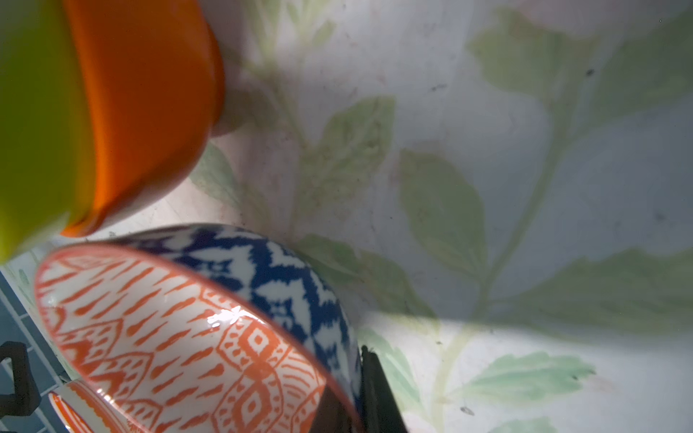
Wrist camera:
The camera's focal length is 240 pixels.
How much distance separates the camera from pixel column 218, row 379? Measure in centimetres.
13.1

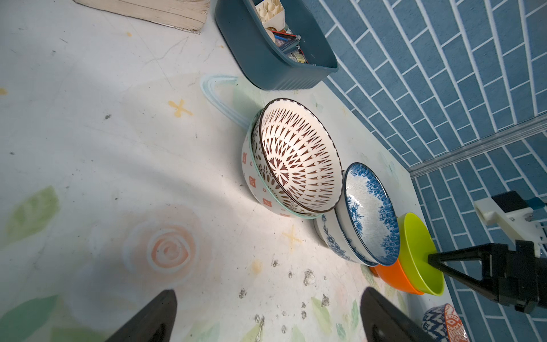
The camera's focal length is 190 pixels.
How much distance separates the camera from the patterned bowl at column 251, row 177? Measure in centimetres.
17.4

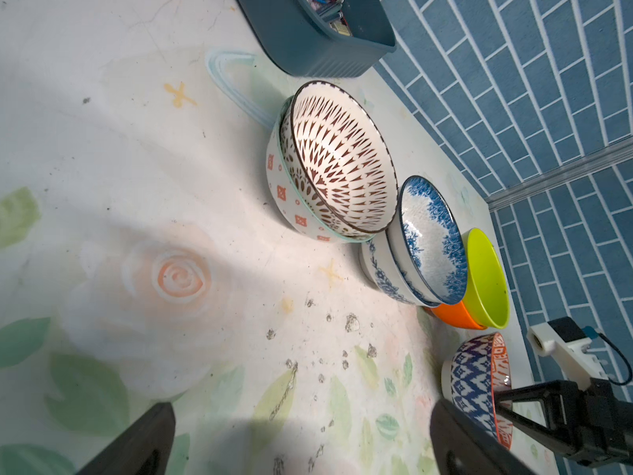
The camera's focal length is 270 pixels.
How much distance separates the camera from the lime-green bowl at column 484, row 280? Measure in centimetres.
35.9

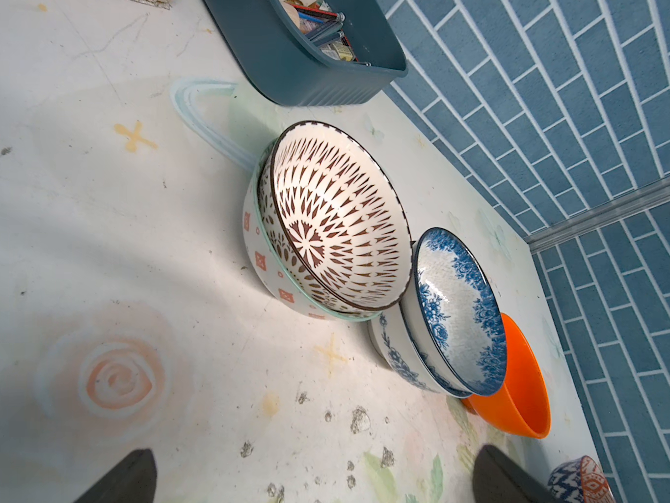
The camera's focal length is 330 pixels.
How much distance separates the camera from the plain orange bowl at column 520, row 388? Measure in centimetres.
34.1

